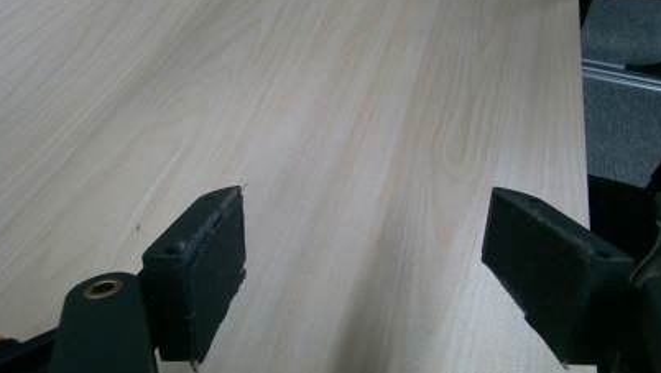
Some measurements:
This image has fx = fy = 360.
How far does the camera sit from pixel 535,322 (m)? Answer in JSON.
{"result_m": 0.080}
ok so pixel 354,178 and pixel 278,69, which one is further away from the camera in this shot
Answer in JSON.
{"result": "pixel 278,69"}
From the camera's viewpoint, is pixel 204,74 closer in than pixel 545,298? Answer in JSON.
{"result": false}
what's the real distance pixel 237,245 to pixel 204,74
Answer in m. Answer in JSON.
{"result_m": 0.192}
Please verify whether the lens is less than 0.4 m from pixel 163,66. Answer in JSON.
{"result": true}
